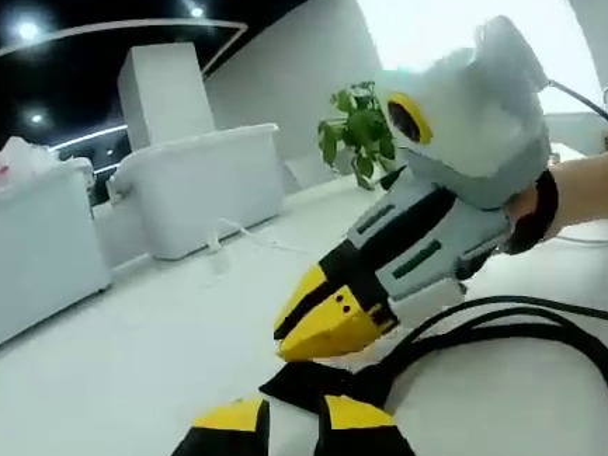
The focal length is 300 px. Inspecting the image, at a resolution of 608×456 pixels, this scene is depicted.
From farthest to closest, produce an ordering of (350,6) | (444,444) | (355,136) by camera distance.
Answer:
1. (350,6)
2. (355,136)
3. (444,444)

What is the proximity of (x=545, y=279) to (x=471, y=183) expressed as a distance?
0.461 ft

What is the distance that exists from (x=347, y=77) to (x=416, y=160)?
281.1cm

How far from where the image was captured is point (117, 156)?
4.792 m

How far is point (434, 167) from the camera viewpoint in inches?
5.38

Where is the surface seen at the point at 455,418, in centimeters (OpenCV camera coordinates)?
(6.9, 8.3, 9.9)

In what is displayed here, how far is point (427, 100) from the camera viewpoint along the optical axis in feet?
0.347

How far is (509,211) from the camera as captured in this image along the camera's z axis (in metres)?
0.117

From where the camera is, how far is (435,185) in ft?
0.493

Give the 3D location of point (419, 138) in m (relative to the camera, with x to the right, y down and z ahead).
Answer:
(0.052, -0.041, 0.122)

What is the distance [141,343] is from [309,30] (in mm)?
3247

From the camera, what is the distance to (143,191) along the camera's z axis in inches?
21.61

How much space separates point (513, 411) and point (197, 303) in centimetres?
32.2

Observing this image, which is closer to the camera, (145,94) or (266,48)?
(145,94)

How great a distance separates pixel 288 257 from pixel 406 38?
8.299ft

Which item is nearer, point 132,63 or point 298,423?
point 298,423

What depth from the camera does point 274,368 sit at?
175 millimetres

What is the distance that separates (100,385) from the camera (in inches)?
7.25

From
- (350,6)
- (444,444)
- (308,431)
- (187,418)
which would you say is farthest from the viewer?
(350,6)

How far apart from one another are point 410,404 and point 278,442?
6.7 cm

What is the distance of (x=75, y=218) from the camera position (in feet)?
1.484

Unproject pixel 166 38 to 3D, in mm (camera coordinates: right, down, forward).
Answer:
(-1544, -2233, 2638)

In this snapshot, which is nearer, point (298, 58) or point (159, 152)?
point (159, 152)
